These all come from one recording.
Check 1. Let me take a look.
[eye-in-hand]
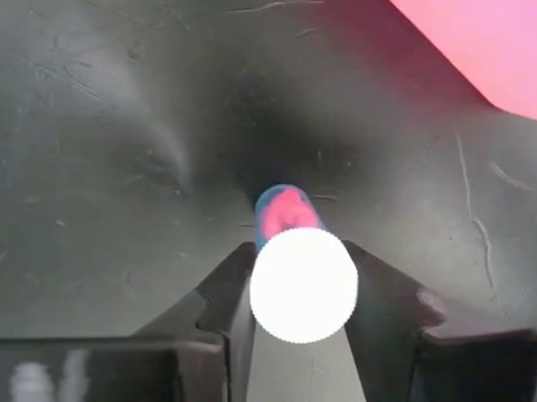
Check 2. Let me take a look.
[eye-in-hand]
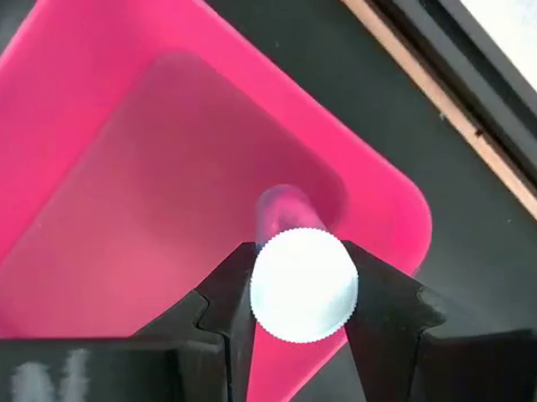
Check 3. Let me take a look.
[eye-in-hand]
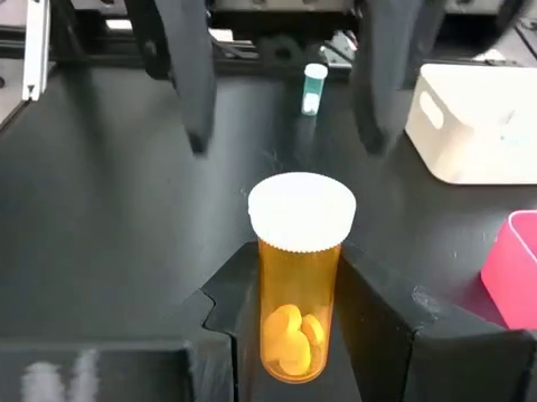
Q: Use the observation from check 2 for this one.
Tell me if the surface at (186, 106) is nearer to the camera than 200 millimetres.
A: yes
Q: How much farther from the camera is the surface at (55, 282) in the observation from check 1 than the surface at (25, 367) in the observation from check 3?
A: 114 millimetres
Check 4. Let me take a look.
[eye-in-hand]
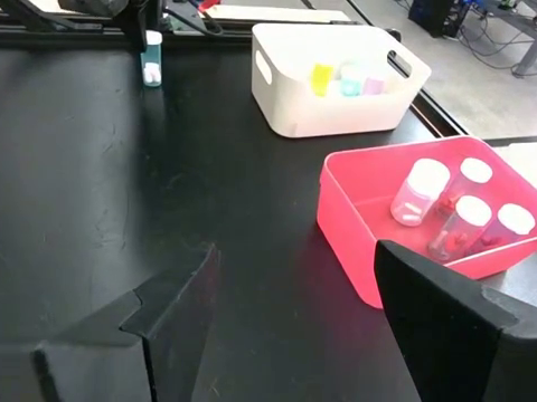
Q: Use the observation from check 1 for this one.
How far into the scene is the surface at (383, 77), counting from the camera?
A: around 132 millimetres
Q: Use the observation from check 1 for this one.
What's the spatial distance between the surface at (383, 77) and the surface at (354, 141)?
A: around 25 millimetres
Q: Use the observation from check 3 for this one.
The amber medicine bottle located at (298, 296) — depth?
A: around 92 millimetres
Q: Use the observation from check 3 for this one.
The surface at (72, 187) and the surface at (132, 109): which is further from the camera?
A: the surface at (132, 109)
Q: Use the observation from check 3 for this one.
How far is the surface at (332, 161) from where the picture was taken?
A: around 426 millimetres
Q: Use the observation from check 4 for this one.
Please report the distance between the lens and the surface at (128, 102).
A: around 435 millimetres
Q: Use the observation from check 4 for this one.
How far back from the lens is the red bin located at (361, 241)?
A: around 270 millimetres
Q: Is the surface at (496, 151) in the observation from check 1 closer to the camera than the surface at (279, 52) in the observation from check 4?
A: yes
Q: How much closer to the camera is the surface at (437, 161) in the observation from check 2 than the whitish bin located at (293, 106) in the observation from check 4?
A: 239 millimetres
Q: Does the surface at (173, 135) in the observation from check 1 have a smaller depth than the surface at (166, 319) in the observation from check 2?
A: no
